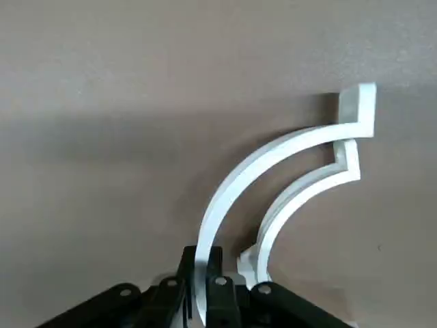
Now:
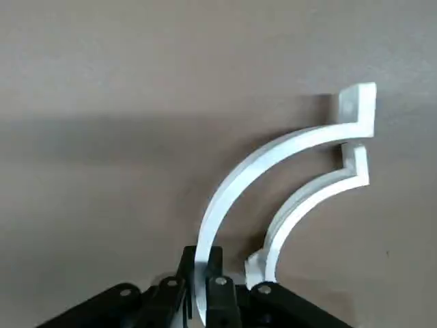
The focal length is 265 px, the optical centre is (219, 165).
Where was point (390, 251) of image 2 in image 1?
[385, 245]
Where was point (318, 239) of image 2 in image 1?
[310, 235]
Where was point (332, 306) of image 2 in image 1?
[326, 301]
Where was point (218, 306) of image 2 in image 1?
on the gripper
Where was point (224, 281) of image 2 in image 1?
on the gripper
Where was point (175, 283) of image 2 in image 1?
on the gripper
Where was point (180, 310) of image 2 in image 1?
on the gripper
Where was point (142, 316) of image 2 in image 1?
on the gripper
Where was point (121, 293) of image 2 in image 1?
on the gripper
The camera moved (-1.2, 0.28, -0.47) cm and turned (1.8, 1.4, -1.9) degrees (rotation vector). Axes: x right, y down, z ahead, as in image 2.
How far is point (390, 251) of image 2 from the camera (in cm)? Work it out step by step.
Match in image 1: (385, 245)
Lens distortion: small
With the camera's turn undone = (385, 245) rotated by (-1.8, -1.4, 1.9) degrees = (375, 258)
Shift in x = 375 - 390 = -15 px
Pixels from centre = 375 - 219 = 156 px
Depth = (focal length · move right - pixels from centre · move ahead) / shift = (265 · (-1.2) - 156 · (-0.47)) / (-15) = (-318 - (-73.32)) / (-15) = -244.68 / (-15) = 16.3 cm
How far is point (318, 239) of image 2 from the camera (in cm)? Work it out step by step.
Match in image 1: (310, 235)
Lens distortion: small
With the camera's turn undone = (310, 235) rotated by (-1.8, -1.4, 1.9) degrees = (301, 246)
Shift in x = 301 - 318 = -17 px
Pixels from centre = 301 - 219 = 82 px
Depth = (focal length · move right - pixels from centre · move ahead) / shift = (265 · (-1.2) - 82 · (-0.47)) / (-17) = (-318 - (-38.54)) / (-17) = -279.46 / (-17) = 16.4 cm
